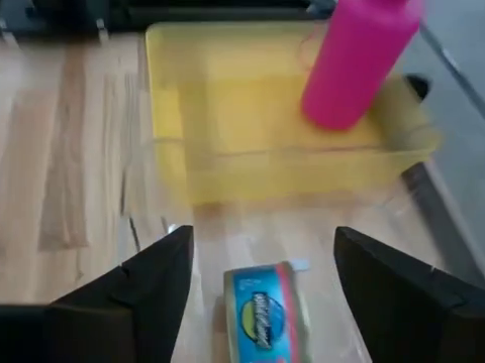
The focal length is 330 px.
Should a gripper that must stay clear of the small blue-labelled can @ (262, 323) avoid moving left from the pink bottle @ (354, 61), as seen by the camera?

yes

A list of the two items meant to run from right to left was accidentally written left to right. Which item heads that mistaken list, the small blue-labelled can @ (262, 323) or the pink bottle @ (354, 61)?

the small blue-labelled can

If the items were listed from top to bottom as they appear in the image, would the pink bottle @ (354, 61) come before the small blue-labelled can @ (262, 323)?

yes

